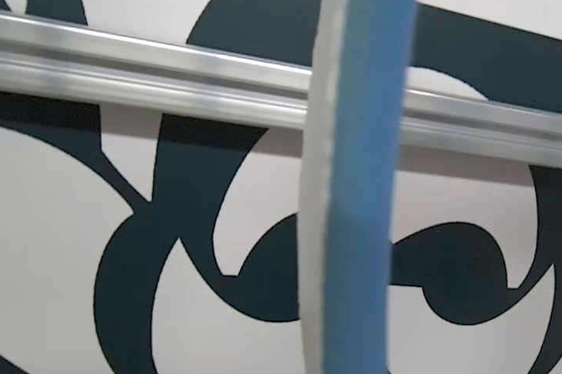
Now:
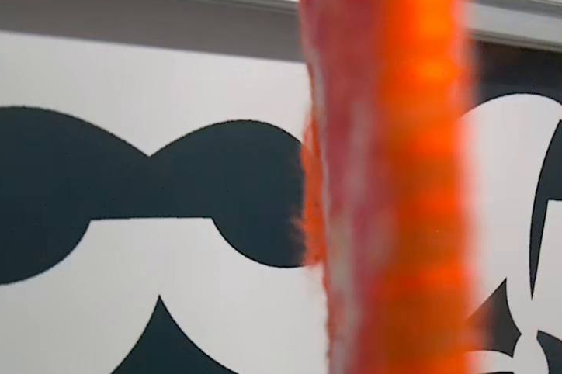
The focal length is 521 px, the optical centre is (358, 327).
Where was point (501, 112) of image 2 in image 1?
out of view
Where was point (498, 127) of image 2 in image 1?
out of view
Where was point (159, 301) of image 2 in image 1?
hidden
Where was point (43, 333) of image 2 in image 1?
[299, 356]
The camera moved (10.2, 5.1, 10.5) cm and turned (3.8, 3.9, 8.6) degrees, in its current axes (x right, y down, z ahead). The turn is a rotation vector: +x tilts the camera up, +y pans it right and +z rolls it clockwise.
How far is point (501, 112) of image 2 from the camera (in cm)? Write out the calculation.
Same point in image 1: out of view, so can't triangulate
Depth by eye ≈ 35.3 cm
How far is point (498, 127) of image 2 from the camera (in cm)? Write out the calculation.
Same point in image 1: out of view, so can't triangulate
Depth by eye ≈ 35.5 cm
